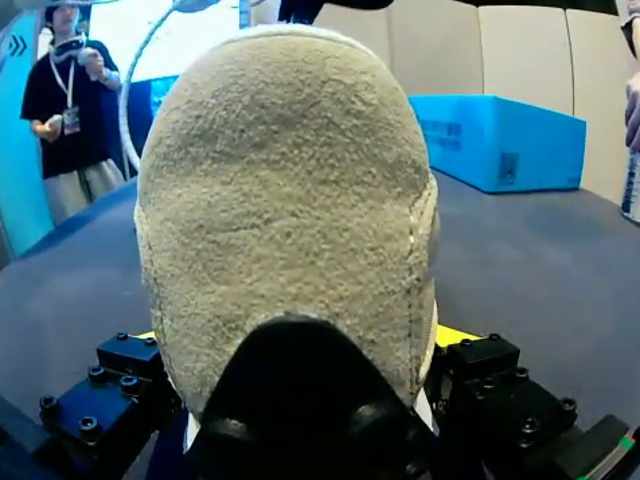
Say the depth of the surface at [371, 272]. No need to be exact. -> 5cm or so.
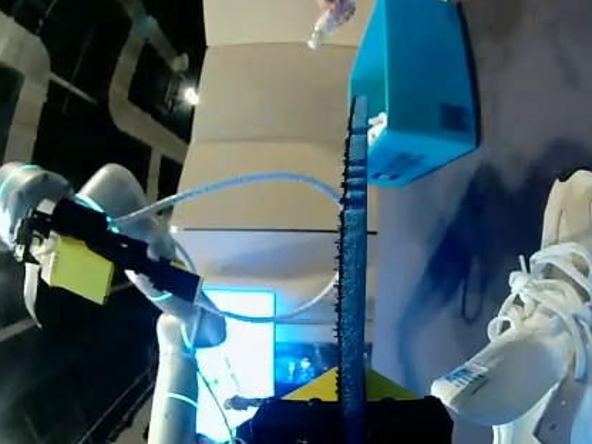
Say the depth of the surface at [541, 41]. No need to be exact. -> 20cm or so.
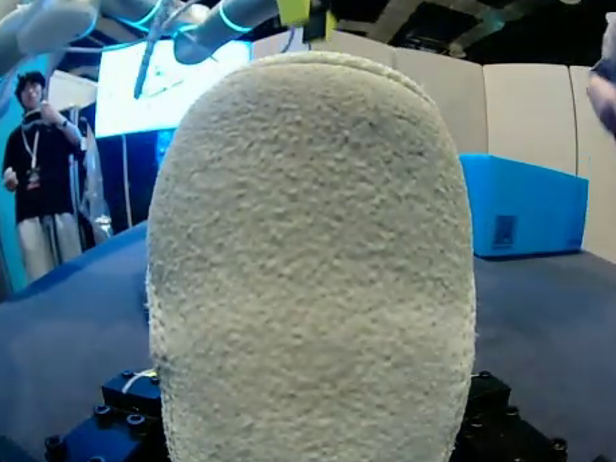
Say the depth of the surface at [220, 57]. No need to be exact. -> 160cm or so.
